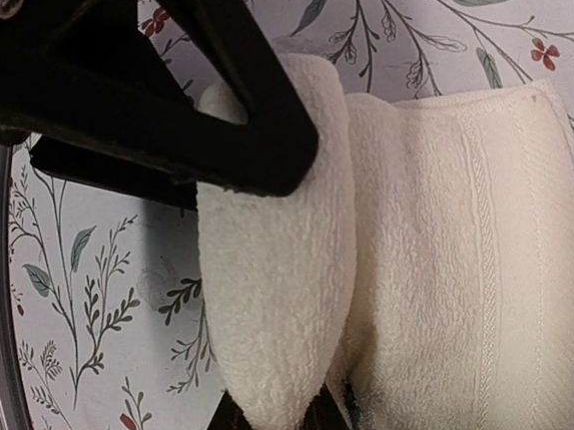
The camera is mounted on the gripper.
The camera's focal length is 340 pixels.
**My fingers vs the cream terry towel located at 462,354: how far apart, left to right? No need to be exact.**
Right by 0.06 meters.

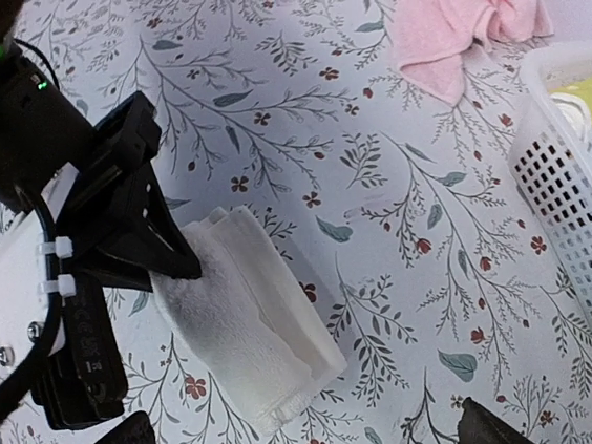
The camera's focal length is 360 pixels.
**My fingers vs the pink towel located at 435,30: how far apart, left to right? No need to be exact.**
Right by 0.14 meters.

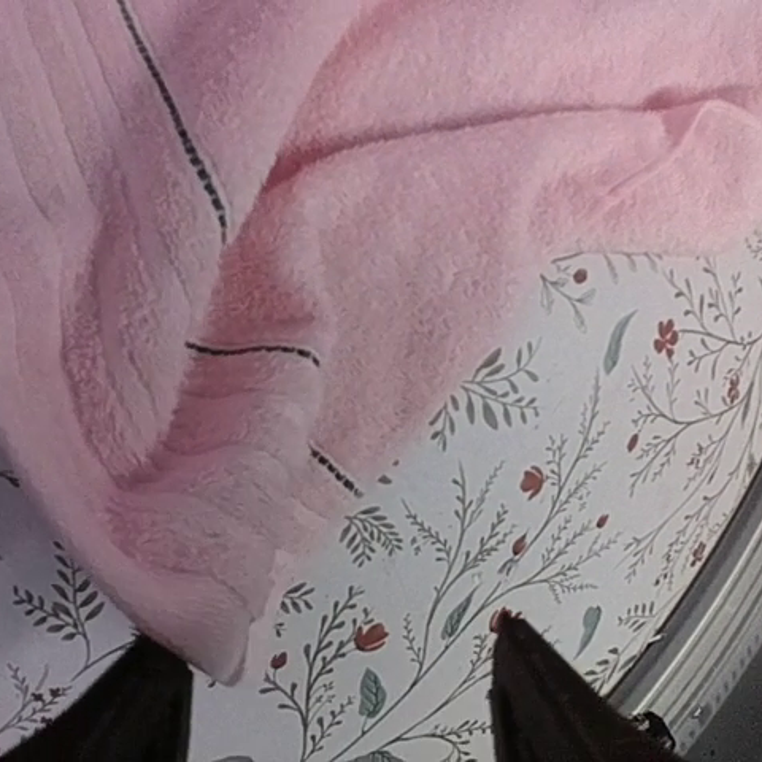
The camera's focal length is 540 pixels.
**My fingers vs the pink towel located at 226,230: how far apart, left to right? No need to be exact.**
Left by 0.03 meters.

